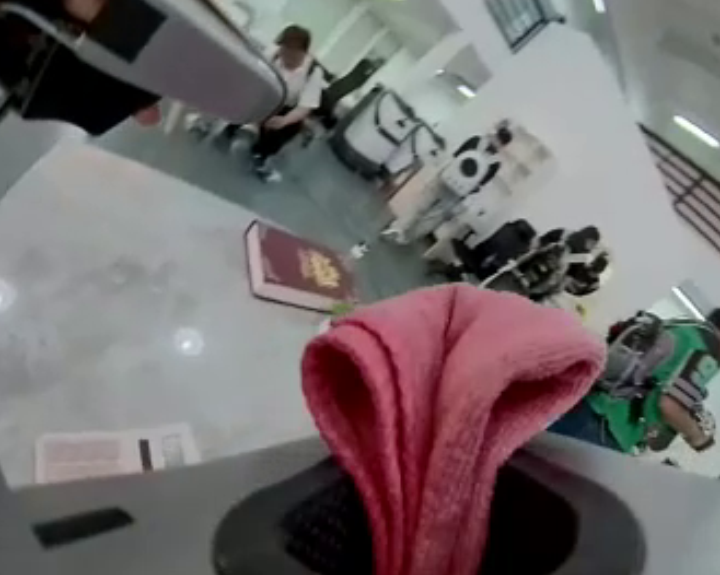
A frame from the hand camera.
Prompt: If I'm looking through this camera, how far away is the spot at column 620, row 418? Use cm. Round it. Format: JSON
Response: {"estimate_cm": 103}

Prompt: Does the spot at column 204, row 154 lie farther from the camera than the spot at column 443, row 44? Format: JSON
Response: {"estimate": false}

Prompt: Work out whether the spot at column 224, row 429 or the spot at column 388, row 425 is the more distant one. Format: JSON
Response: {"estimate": "spot at column 224, row 429"}

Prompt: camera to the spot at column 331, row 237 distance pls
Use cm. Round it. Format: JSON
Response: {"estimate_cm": 263}

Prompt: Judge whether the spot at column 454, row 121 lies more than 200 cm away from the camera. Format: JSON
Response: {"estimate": true}

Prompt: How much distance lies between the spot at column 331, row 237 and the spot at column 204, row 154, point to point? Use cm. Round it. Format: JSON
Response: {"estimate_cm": 110}

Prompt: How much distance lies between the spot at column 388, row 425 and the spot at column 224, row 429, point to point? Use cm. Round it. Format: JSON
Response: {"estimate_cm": 38}

